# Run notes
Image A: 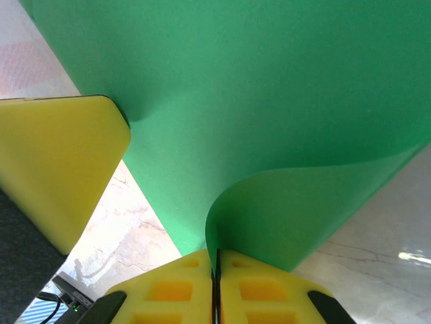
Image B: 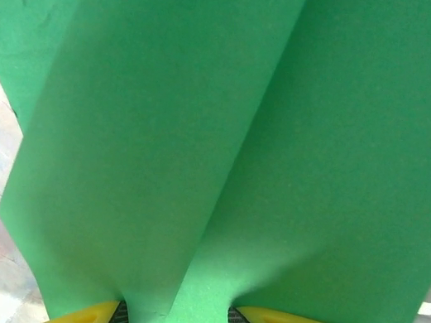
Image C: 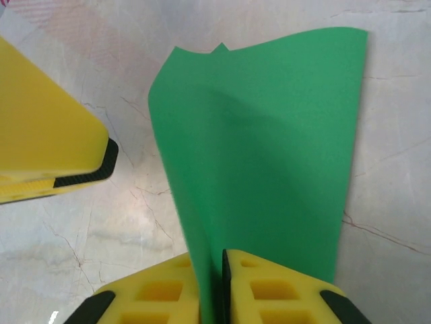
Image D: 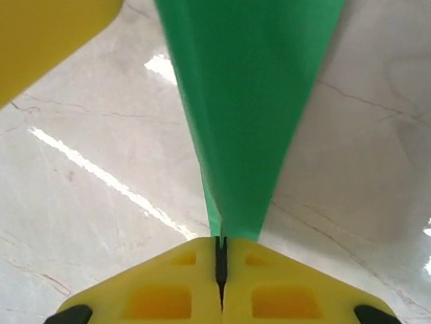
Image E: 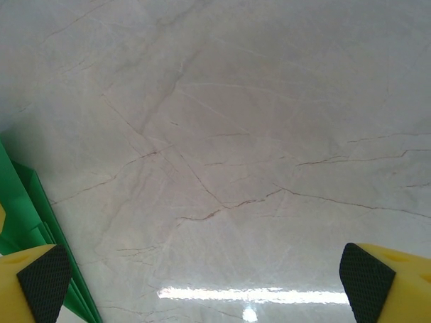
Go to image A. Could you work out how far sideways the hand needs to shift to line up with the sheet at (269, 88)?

1.1 centimetres to the right

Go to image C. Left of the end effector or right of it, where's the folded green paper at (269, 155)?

Right

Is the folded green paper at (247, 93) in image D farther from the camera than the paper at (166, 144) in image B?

Yes

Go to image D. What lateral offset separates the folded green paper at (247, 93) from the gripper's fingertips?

0.5 centimetres to the right

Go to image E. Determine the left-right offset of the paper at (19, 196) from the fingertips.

14.3 centimetres to the left

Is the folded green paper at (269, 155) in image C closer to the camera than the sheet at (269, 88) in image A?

No

